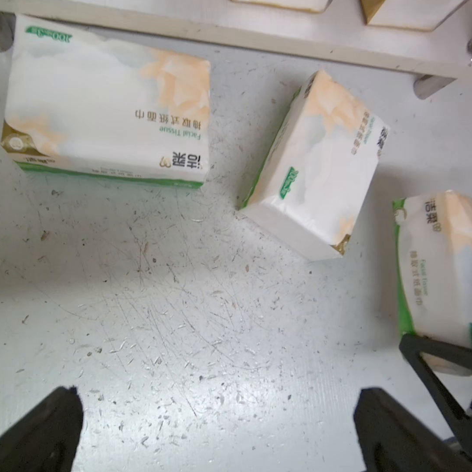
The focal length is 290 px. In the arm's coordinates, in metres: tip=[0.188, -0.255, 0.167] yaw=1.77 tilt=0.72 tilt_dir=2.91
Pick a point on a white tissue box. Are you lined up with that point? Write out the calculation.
White tissue box: at (109, 102)
Where the gripper would land if it went straight down: (155, 336)
Gap right in the image ≈ -0.043 m
Gap up in the image ≈ 0.150 m
Image right, in the arm's axes = (cos(yaw), sin(yaw)) = (cos(1.77), sin(1.77)) = (-0.198, 0.980)
Image up, in the arm's axes = (-sin(yaw), cos(yaw)) = (-0.980, -0.198)
Move = gap right × image right + gap up × image up = -0.043 × (-0.198, 0.980) + 0.150 × (-0.980, -0.198) = (-0.138, -0.072) m
Goal = tip + move = (0.188, -0.255) + (-0.138, -0.072) = (0.050, -0.327) m
Distance to move = √((-0.138)² + (-0.072)²) = 0.156 m
Lined up (within 0.02 m)? 0.156 ≥ 0.02, so no
